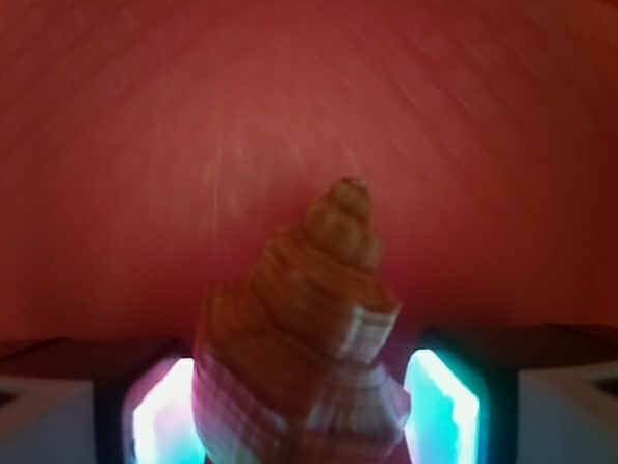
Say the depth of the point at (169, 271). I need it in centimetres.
I'd say 9.6 cm.
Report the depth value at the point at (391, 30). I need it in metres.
Roughly 0.098 m from the viewpoint.
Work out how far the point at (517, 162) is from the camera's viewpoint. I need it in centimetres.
It's about 10.1 cm away.
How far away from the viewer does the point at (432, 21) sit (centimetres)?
The point at (432, 21) sits about 9.9 cm away.
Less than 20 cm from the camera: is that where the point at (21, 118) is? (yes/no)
Yes.
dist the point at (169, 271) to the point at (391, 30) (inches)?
3.7 in
